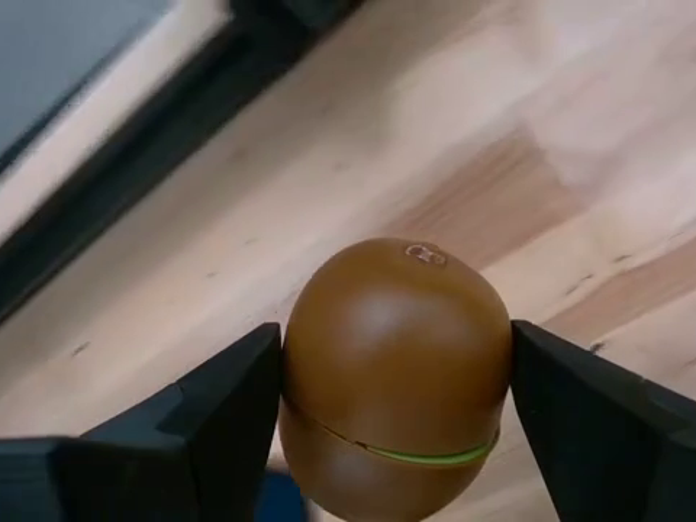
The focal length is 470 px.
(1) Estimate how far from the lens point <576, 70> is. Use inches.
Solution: About 5.8 in.
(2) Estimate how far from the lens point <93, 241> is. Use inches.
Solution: About 7.9 in.
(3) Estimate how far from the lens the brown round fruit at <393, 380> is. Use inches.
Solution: About 3.6 in.
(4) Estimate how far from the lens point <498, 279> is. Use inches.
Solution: About 6.7 in.
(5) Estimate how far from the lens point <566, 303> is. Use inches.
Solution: About 6.6 in.
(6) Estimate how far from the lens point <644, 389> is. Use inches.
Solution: About 2.8 in.
